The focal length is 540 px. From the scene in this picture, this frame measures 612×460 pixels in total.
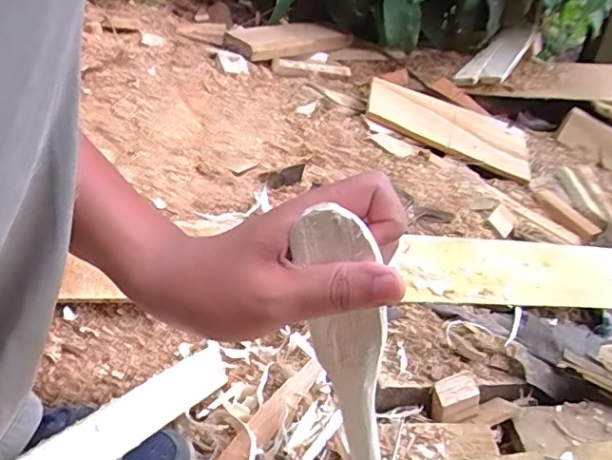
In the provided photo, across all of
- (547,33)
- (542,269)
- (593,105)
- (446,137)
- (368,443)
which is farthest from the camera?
(547,33)

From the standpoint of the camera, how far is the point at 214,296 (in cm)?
25.8

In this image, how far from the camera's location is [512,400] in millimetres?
530

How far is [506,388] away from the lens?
0.528 m

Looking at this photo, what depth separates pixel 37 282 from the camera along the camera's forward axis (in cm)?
27.7

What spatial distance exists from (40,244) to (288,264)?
12.4cm

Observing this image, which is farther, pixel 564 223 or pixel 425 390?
pixel 564 223

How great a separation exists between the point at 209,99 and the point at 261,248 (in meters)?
0.718

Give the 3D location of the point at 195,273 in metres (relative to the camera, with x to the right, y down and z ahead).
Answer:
(-0.053, 0.021, 0.262)

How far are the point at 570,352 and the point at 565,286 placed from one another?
110mm

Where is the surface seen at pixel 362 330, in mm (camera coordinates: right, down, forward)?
(28, 49, 266)

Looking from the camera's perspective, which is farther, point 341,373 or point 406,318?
point 406,318

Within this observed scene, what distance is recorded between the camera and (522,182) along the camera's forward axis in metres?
0.957

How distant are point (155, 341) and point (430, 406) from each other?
270 millimetres

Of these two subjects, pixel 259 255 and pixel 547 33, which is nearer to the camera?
pixel 259 255

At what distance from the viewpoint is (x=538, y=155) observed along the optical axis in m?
1.098

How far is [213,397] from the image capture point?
50.0 centimetres

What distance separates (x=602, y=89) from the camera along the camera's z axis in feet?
3.503

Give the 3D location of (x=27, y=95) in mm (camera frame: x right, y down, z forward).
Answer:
(-98, -47, 191)

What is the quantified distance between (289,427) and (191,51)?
84.9 cm

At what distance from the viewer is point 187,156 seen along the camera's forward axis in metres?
0.788

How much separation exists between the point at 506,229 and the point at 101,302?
1.856 feet

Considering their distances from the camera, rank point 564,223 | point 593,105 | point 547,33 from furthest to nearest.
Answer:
point 547,33
point 593,105
point 564,223
